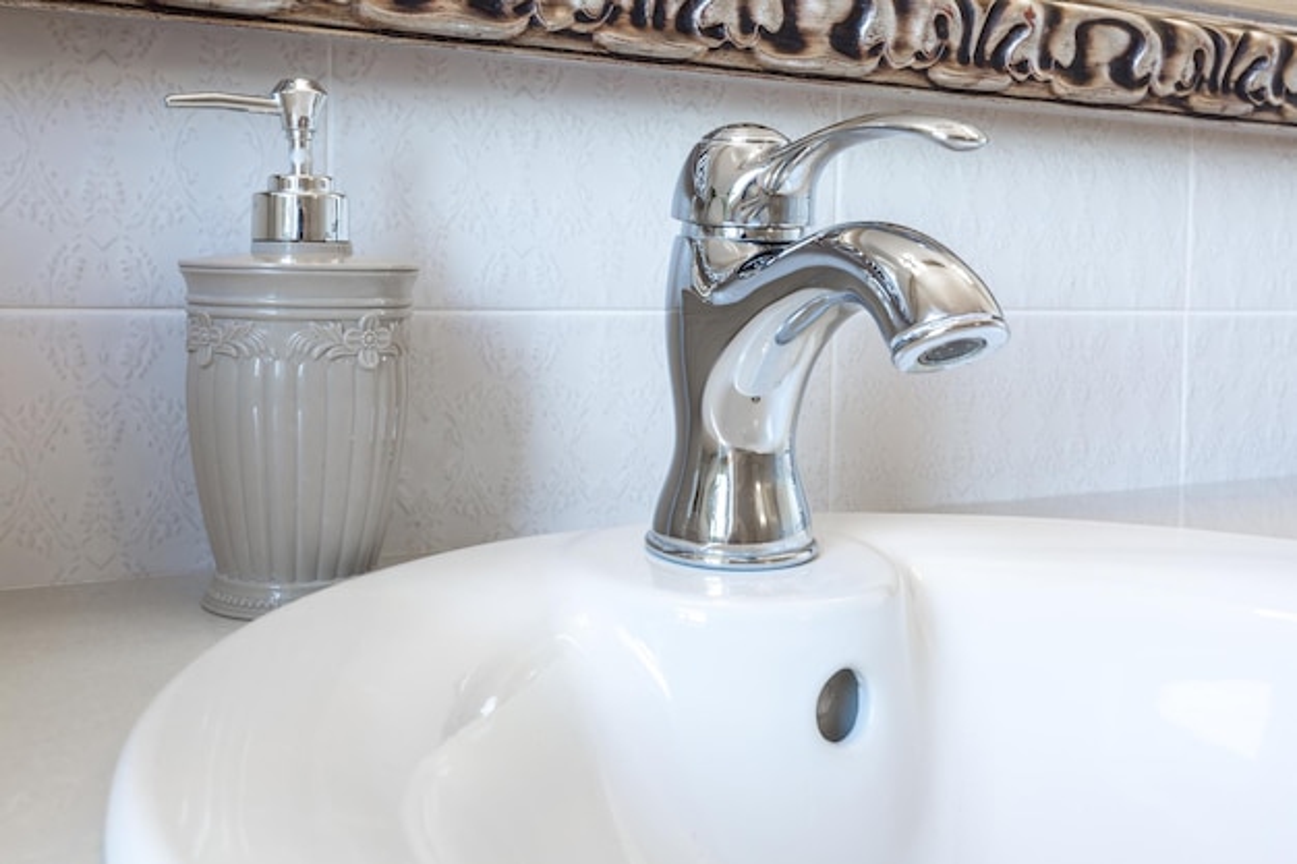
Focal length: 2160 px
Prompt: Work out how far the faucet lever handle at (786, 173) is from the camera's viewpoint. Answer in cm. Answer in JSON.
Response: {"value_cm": 70.9}

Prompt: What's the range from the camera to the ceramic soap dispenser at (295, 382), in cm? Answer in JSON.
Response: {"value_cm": 71.6}

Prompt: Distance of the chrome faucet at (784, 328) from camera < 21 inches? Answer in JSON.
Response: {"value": false}

